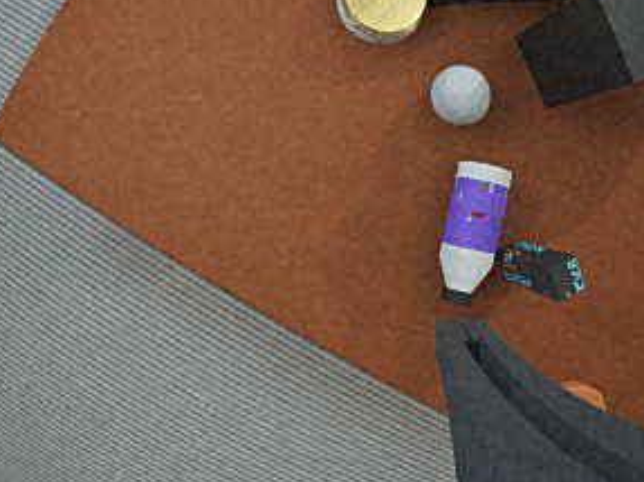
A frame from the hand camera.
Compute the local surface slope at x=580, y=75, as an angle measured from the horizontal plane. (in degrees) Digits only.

90

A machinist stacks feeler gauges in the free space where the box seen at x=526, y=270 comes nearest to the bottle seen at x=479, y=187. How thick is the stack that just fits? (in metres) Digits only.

0.012

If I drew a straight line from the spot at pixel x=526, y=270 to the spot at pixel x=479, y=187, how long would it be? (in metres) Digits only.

0.087

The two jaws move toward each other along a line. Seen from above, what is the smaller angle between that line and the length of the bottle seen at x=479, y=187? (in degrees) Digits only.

77

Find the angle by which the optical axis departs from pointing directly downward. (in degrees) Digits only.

6

